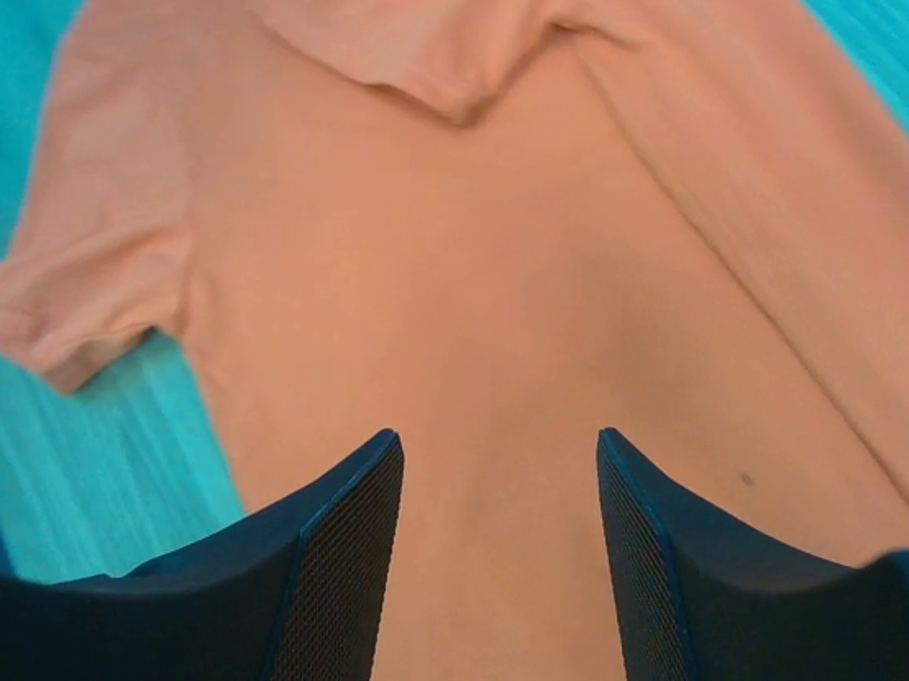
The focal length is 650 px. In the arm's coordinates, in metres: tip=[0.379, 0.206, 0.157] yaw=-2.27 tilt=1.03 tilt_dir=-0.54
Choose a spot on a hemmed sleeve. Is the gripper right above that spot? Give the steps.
Hemmed sleeve: at (92, 273)
Spot straight below the gripper: (595, 447)
Offset right in the picture ~ -0.281 m
Offset up in the picture ~ 0.102 m
Picture right, in the arm's axes = (cos(yaw), sin(yaw)) = (cos(-2.27), sin(-2.27)) = (-0.644, -0.765)
Picture up, in the arm's axes = (-sin(yaw), cos(yaw)) = (0.765, -0.644)
Move = offset right * picture right + offset up * picture up = -0.281 * (-0.644, -0.765) + 0.102 * (0.765, -0.644) = (0.259, 0.149) m
Goal = tip + move = (0.379, 0.206) + (0.259, 0.149) = (0.638, 0.355) m
Distance to move = sqrt(0.259**2 + 0.149**2) = 0.299 m
Lined up (within 0.02 m)? 0.299 >= 0.02, so no
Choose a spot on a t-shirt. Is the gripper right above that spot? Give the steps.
T-shirt: at (496, 212)
Spot straight below the gripper: (595, 447)
Offset right in the picture ~ -0.043 m
Offset up in the picture ~ 0.110 m
Picture right, in the arm's axes = (cos(yaw), sin(yaw)) = (cos(-2.27), sin(-2.27)) = (-0.644, -0.765)
Picture up, in the arm's axes = (-sin(yaw), cos(yaw)) = (0.765, -0.644)
Move = offset right * picture right + offset up * picture up = -0.043 * (-0.644, -0.765) + 0.110 * (0.765, -0.644) = (0.112, -0.038) m
Goal = tip + move = (0.379, 0.206) + (0.112, -0.038) = (0.491, 0.168) m
Distance to move = sqrt(0.112**2 + (-0.038)**2) = 0.118 m
Lined up (within 0.02 m)? 0.118 >= 0.02, so no
